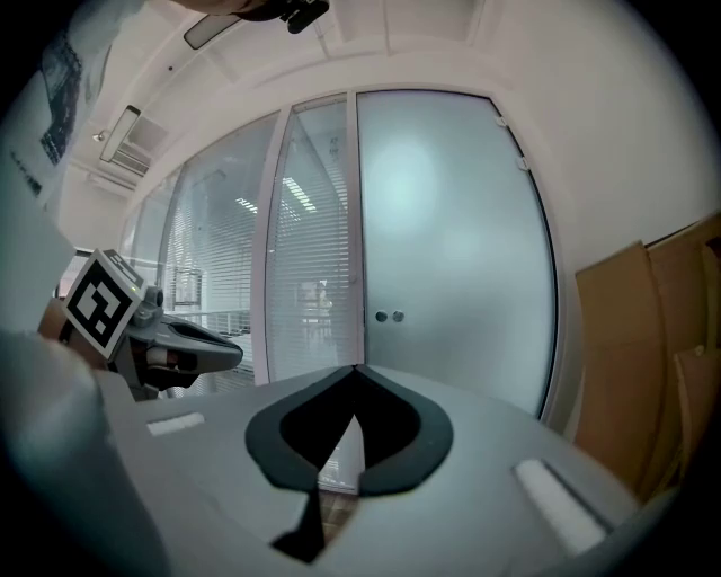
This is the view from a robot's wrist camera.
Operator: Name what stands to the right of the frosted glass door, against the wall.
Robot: brown cardboard
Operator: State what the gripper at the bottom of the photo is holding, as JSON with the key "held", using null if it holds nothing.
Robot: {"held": null}
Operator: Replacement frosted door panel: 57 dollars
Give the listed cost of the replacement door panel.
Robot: 57 dollars
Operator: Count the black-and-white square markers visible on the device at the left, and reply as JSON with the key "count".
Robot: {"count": 1}
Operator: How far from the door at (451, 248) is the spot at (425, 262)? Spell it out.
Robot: one hundred fifteen millimetres
